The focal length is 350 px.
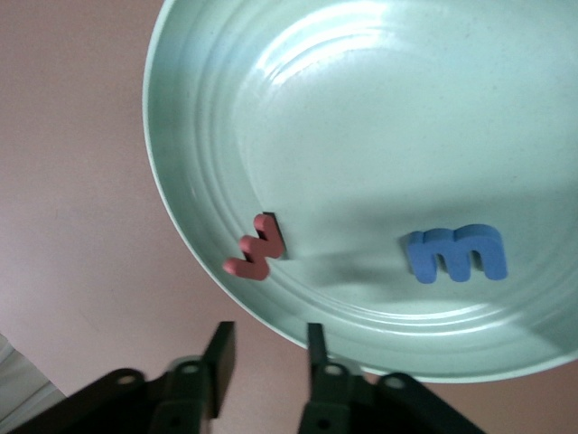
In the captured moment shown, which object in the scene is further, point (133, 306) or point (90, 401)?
point (133, 306)

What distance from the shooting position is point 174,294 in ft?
0.935

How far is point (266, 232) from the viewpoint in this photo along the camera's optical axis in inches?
7.15

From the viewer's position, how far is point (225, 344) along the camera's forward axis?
0.138 metres

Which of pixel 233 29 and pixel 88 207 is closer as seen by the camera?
pixel 233 29

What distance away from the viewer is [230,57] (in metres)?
0.146

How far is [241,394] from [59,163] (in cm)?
25.7

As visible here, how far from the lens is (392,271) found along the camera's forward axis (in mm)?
172

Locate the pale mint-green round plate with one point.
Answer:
[180,236]

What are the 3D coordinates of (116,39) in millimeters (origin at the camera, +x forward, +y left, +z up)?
(173, 88, 90)

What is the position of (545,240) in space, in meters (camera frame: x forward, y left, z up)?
(0.131, -0.096, -0.007)

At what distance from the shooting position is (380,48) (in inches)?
4.81

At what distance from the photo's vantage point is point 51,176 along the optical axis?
26.7cm

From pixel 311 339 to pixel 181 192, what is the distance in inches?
3.93

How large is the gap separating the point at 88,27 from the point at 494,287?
0.755 feet

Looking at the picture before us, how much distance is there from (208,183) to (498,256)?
0.139 m

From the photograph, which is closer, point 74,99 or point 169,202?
point 169,202

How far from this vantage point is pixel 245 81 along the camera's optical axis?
0.151m
